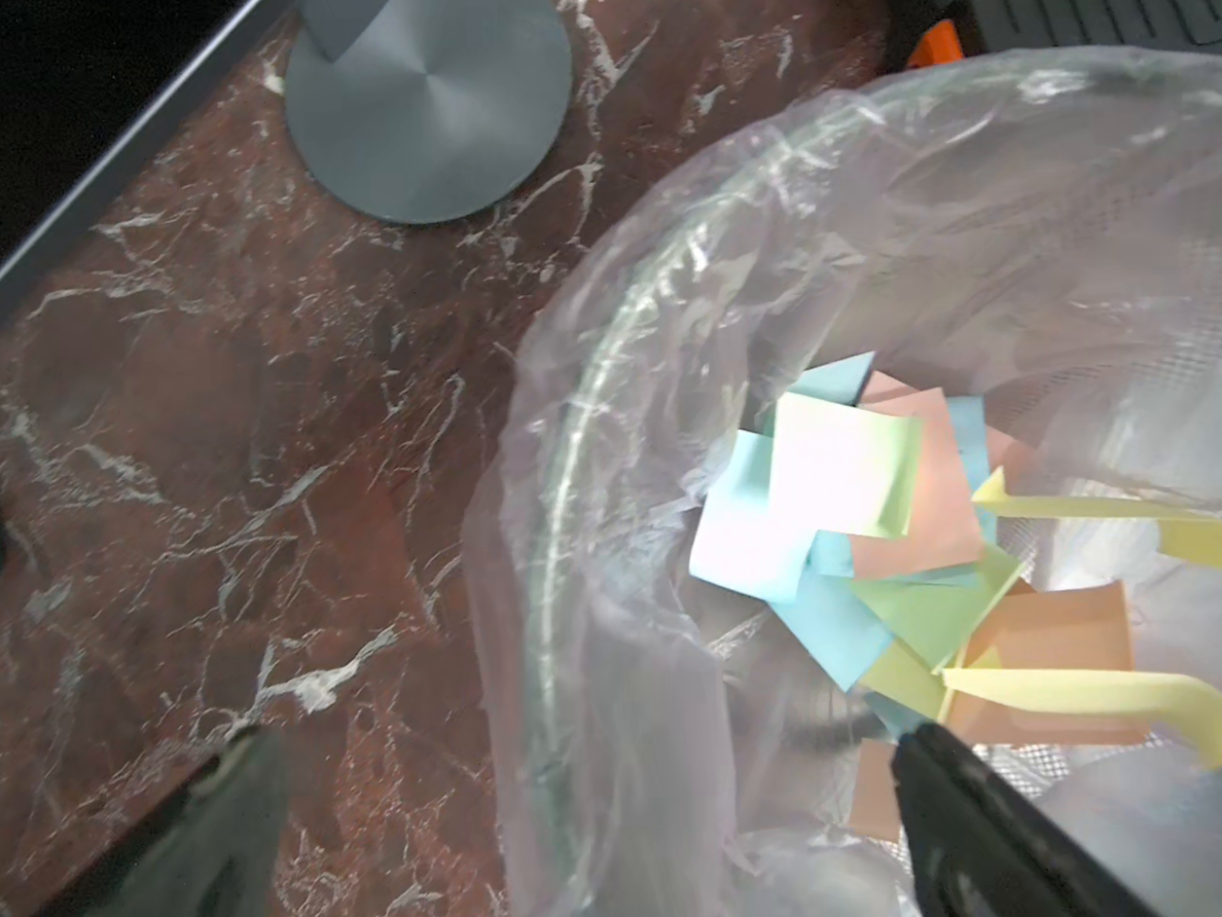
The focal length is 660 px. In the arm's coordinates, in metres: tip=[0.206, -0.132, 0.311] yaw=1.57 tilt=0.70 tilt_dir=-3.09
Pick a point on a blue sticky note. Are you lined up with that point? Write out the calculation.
Blue sticky note: pixel (827, 616)
Going straight down, the gripper lands at: (599, 686)
Offset right in the picture: about 0.099 m
Offset up in the picture: about -0.002 m
Picture right, in the arm's axes = (cos(yaw), sin(yaw)) = (cos(1.57), sin(1.57)) = (0.001, 1.000)
Picture up, in the arm's axes = (-sin(yaw), cos(yaw)) = (-1.000, 0.001)
Move = offset right * picture right + offset up * picture up = 0.099 * (0.001, 1.000) + (-0.002) * (-1.000, 0.001) = (0.002, 0.099) m
Target = tip + move = (0.206, -0.132) + (0.002, 0.099) = (0.208, -0.033) m
Length of the move = sqrt(0.002^2 + 0.099^2) = 0.099 m
Lined up (within 0.02 m)? 0.099 >= 0.02, so no
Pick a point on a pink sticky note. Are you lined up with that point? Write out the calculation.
Pink sticky note: pixel (944, 539)
Going straight down, the gripper lands at: (599, 686)
Offset right in the picture: about 0.139 m
Offset up in the picture: about 0.029 m
Picture right, in the arm's axes = (cos(yaw), sin(yaw)) = (cos(1.57), sin(1.57)) = (0.001, 1.000)
Picture up, in the arm's axes = (-sin(yaw), cos(yaw)) = (-1.000, 0.001)
Move = offset right * picture right + offset up * picture up = 0.139 * (0.001, 1.000) + 0.029 * (-1.000, 0.001) = (-0.029, 0.139) m
Target = tip + move = (0.206, -0.132) + (-0.029, 0.139) = (0.177, 0.007) m
Length of the move = sqrt((-0.029)^2 + 0.139^2) = 0.142 m
Lined up (within 0.02 m)? 0.142 >= 0.02, so no
